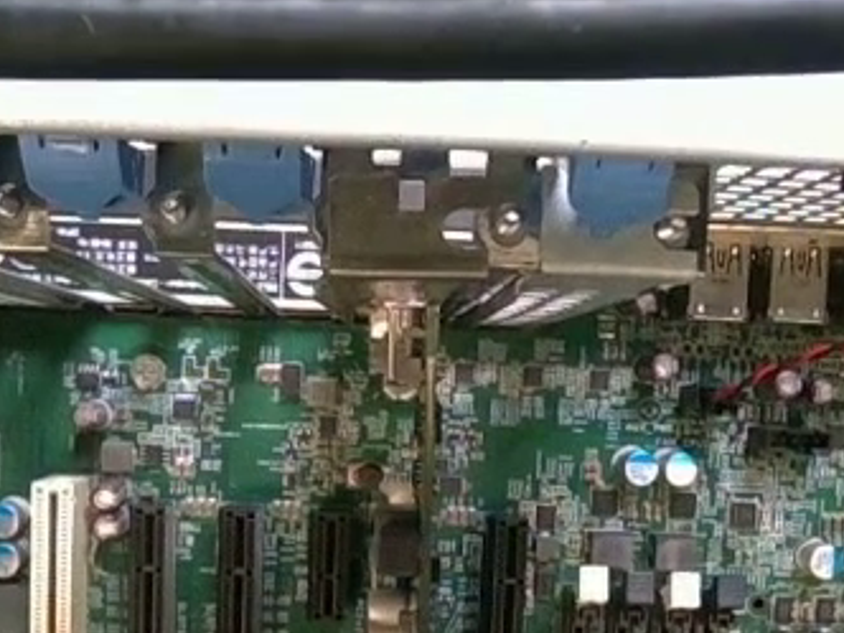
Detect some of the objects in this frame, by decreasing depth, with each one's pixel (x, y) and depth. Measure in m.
black memory slot: [331, 532], 0.228 m
blue plastic clip: [608, 197], 0.111 m
blue plastic clip: [263, 181], 0.110 m
blue plastic clip: [80, 176], 0.109 m

